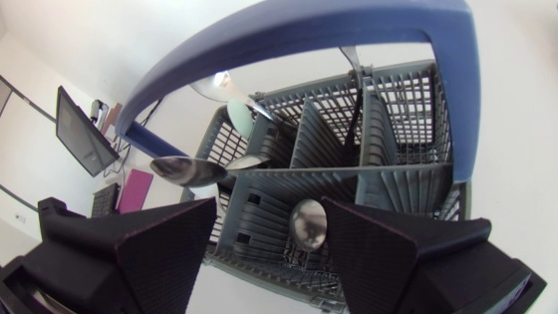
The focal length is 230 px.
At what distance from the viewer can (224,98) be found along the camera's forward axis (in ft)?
0.632

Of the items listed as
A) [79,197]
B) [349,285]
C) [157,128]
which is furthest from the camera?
[79,197]

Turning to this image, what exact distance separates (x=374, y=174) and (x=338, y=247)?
0.056 metres

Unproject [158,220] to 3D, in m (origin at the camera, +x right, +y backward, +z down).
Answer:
(-0.037, -0.062, 0.021)

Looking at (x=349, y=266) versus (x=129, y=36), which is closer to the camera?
(x=349, y=266)

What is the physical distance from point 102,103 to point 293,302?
1.461 meters

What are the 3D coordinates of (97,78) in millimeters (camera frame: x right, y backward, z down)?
(-1478, -1319, -619)

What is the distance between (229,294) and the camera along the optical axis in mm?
260

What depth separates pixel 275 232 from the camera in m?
0.210

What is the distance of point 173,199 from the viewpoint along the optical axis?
0.437 metres

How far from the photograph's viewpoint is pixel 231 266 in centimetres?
15.3

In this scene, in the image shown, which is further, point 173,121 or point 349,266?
point 173,121

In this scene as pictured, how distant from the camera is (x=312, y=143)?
0.183 metres

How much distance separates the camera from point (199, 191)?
20.8cm

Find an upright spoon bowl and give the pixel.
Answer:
(308, 223)

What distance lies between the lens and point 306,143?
17.7 cm

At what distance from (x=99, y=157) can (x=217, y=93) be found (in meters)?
0.913

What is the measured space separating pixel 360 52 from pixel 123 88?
172.8 centimetres
